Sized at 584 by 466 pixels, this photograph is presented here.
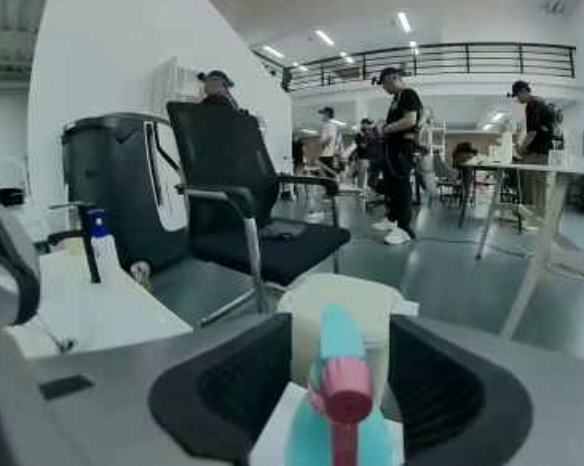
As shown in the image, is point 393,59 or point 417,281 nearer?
point 417,281

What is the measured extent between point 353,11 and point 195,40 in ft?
13.983

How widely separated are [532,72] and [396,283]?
5.765 m

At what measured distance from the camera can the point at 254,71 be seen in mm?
3648

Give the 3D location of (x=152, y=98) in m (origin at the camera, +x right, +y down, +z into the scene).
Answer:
(-1.716, -1.508, 2.488)

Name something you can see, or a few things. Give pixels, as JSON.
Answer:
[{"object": "spray bottle", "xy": [339, 446]}]

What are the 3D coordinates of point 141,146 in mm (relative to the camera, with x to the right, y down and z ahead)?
(-979, -517, 1408)

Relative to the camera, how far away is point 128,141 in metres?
1.332

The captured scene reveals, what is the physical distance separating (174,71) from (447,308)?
3.124 meters

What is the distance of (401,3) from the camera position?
369.9cm

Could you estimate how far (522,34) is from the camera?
2.567 metres

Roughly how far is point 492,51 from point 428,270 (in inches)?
214.98

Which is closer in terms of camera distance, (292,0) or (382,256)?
(382,256)

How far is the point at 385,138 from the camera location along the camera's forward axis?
1.848 m

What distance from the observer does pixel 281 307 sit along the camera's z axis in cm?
55.1

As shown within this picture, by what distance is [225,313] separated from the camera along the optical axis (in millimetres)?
1205

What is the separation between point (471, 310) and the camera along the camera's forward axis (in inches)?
38.79

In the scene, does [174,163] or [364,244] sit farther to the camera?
[364,244]
